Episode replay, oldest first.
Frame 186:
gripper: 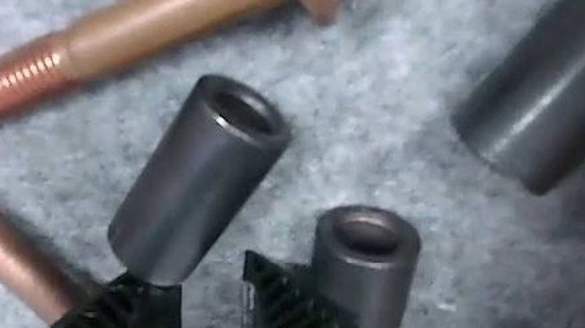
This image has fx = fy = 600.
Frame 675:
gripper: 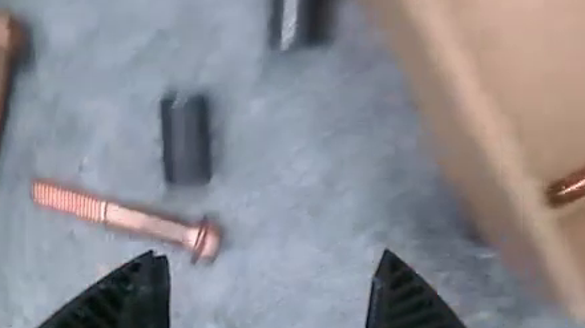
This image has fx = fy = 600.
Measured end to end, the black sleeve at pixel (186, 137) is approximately 3.4 cm.
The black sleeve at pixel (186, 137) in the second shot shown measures 1.8 cm across.
